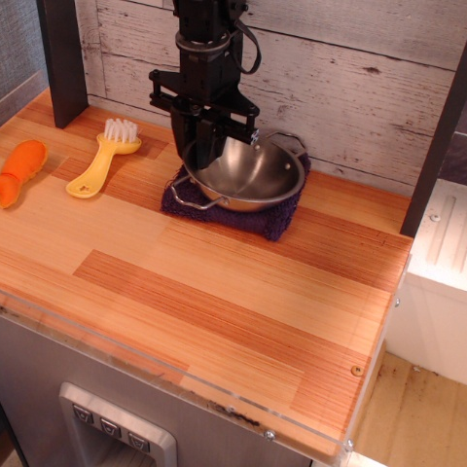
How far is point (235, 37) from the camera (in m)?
0.442
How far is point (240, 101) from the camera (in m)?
0.451
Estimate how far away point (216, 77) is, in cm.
44.4
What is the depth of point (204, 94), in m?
0.448
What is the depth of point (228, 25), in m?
0.417
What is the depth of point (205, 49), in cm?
41.8
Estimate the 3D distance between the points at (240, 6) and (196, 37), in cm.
3.9
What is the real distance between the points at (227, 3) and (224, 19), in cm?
1.9
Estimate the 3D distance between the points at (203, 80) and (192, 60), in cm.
1.6
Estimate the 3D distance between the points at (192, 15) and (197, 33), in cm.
1.3
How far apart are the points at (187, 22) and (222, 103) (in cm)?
6.6
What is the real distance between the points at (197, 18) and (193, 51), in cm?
2.2
